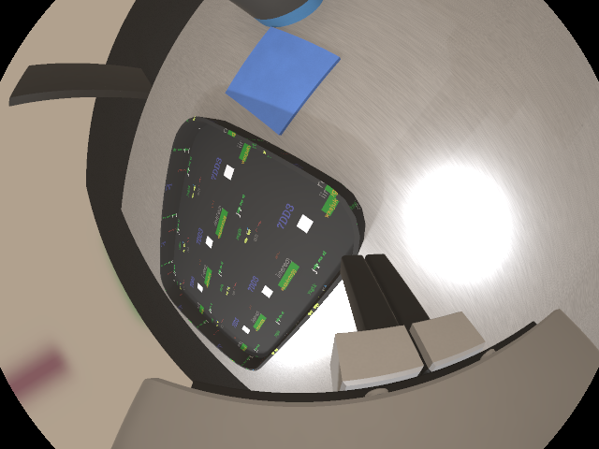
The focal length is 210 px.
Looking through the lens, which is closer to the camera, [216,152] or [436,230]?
[436,230]

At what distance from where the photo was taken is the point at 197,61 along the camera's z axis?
0.533 feet

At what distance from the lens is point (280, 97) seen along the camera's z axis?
0.448 feet

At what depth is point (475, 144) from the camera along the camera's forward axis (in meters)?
0.093

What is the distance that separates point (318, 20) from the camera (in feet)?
0.349

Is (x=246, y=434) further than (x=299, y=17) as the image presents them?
No

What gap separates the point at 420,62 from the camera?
0.091m

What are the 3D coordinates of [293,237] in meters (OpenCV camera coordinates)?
(-0.005, 0.010, 0.165)

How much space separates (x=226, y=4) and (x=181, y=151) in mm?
188

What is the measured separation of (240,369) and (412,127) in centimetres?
40.6

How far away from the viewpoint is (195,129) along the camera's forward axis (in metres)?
0.173

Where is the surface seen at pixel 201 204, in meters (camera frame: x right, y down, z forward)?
(-0.105, -0.022, 0.204)

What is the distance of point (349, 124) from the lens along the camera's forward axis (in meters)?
0.127

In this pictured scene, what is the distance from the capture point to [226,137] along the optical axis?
0.168 meters

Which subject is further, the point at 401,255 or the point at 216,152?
the point at 216,152

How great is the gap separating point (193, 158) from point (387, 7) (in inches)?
9.05

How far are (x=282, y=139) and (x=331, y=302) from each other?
14.2 cm
